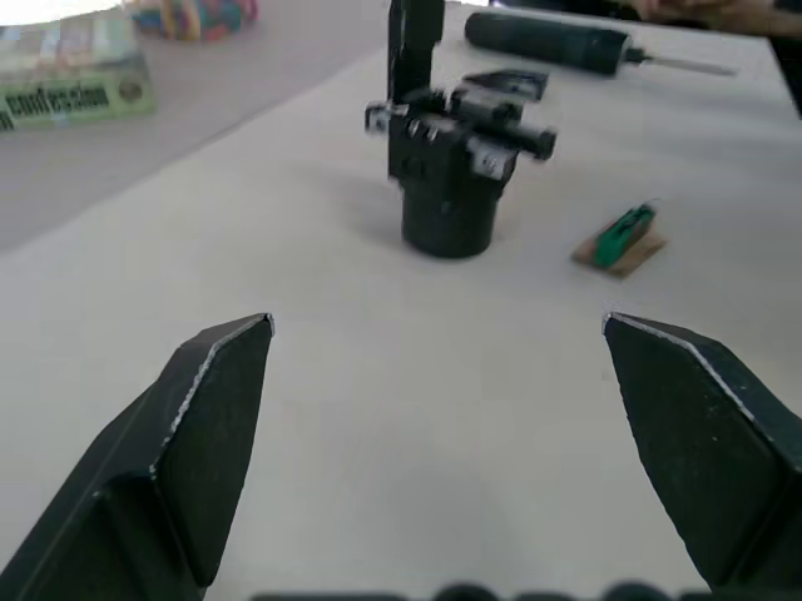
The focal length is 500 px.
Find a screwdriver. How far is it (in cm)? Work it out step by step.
Pixel: (589, 49)
Endpoints: (596, 73), (604, 28)
Apparent size = sqrt((604 - 596)^2 + (73 - 28)^2) = 46 px
Physical size ≈ 4.2 cm
Distance = focal length * physical size / apparent size = 500 * 4.2 / 46 = 45.7 cm
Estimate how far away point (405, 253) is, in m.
0.259
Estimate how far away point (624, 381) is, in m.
0.094
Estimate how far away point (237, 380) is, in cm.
8.1
